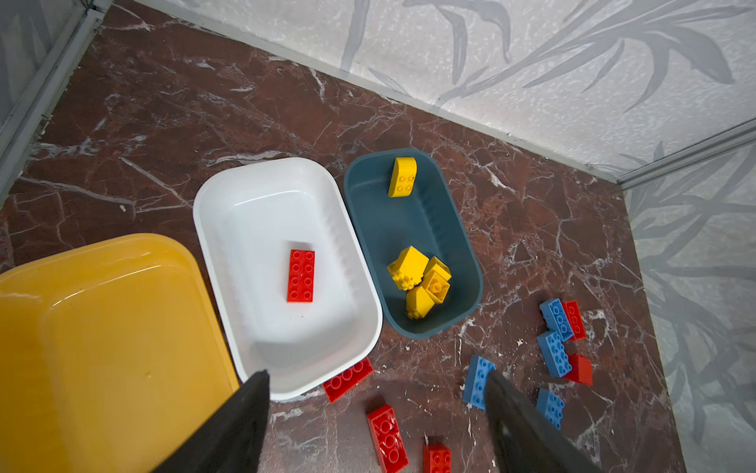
Operator: Suppose the image is cut in two down the middle and only the left piece is saved. Is the part of the yellow tub seen at (x=116, y=368) in the saved piece? Format: JSON
Robot: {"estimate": "yes"}
Operator: If the yellow tub seen at (x=116, y=368) were pushed to the right in the image, would it end up nearer the photo's centre? Format: JSON
Robot: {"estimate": "yes"}
